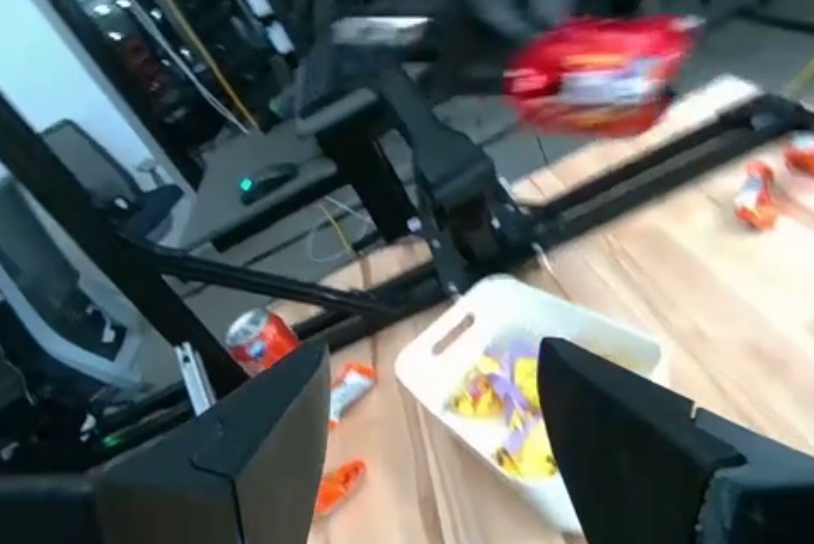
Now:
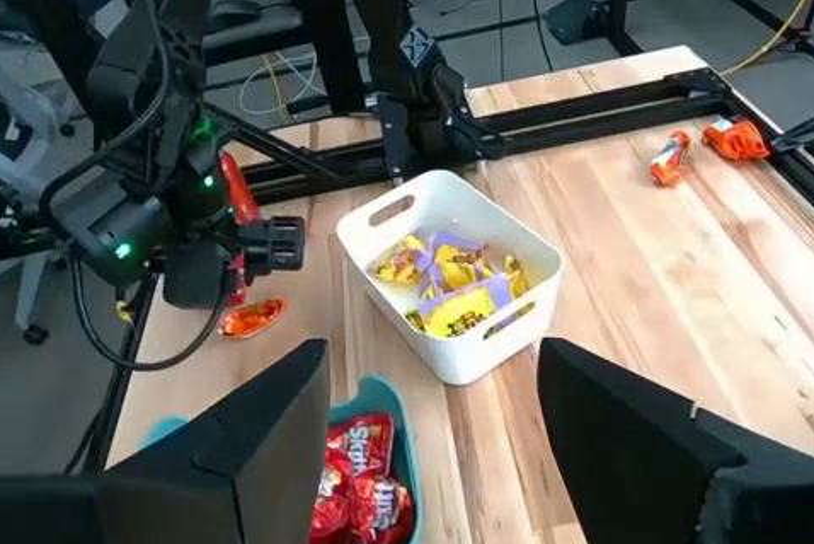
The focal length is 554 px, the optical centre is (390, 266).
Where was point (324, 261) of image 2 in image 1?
[396, 408]
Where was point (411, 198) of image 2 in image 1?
[472, 315]
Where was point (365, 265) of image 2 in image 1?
[440, 401]
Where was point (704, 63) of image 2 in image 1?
[756, 87]
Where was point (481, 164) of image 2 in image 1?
[542, 258]
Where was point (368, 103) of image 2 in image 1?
[413, 227]
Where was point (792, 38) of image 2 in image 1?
out of view
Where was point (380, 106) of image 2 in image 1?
[425, 227]
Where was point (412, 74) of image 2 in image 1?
[441, 187]
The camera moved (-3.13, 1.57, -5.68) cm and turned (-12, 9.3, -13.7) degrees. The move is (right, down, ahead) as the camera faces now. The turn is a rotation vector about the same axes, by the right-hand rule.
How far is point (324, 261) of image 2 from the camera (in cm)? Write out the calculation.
Same point in image 1: (396, 408)
Lens distortion: small
Without the rotation = (396, 408) rotated by (12, -9.3, 13.7) degrees = (287, 278)
Disparity in x = 287 - 324 = -37 px
Pixels from centre = 287 - 390 = -103 px
Depth = (focal length * move right - pixels from centre * move ahead) / disparity = (554 * (-3.13) - (-103) * (-5.68)) / (-37) = (-1734.02 - 585.04) / (-37) = -2319.06 / (-37) = 62.7 cm
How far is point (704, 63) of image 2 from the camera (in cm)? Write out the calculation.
Same point in image 1: (756, 87)
Lens distortion: small
Without the rotation = (756, 87) rotated by (12, -9.3, 13.7) degrees = (703, 57)
Disparity in y = 57 - 63 = -6 px, too small to triangulate
Depth: about 76.0 cm
